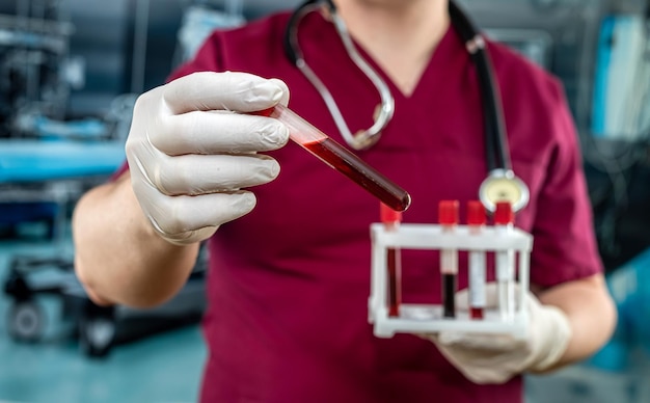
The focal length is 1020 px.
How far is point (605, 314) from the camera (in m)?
1.002
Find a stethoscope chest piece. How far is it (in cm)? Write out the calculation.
Pixel: (504, 190)
Edges: (480, 187), (530, 194)
Size in pixels = sqrt((530 - 480)**2 + (194 - 187)**2) = 50 px
Real size ~ 4.3 cm
Depth = focal length * real size / size in pixels = 1020 * 4.3 / 50 = 87.7 cm
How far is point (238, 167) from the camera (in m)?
0.654
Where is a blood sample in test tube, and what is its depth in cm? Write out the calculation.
Pixel: (340, 158)
Edges: (263, 110), (408, 206)
Size in pixels = sqrt((408 - 263)**2 + (206 - 110)**2) = 174 px
Real size ~ 10.7 cm
Depth = focal length * real size / size in pixels = 1020 * 10.7 / 174 = 62.7 cm
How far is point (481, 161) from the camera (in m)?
0.936
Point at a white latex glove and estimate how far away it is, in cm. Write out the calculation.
Pixel: (202, 151)
Edges: (153, 225), (252, 76)
Size in pixels = sqrt((252 - 153)**2 + (225 - 76)**2) = 179 px
Real size ~ 11.5 cm
Depth = focal length * real size / size in pixels = 1020 * 11.5 / 179 = 65.5 cm
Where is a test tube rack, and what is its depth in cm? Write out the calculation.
Pixel: (435, 311)
Edges: (371, 281), (529, 275)
Size in pixels = sqrt((529 - 371)**2 + (281 - 275)**2) = 158 px
Real size ~ 12.0 cm
Depth = focal length * real size / size in pixels = 1020 * 12.0 / 158 = 77.5 cm
